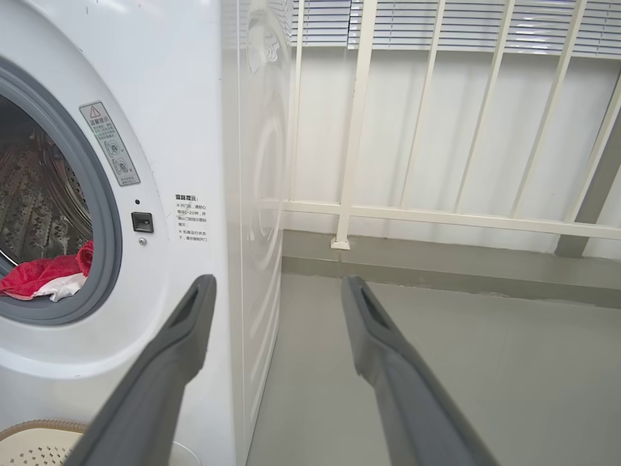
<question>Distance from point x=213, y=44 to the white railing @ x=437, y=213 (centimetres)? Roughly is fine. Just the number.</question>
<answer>104</answer>
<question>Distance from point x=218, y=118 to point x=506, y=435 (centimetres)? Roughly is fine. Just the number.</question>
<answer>76</answer>
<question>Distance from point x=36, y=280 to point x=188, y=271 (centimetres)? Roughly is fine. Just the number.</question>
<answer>30</answer>
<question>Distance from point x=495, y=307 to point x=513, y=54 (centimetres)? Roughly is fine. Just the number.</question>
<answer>78</answer>
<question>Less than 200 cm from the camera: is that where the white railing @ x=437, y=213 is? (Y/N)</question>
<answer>Y</answer>
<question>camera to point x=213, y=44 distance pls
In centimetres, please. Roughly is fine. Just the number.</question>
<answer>23</answer>
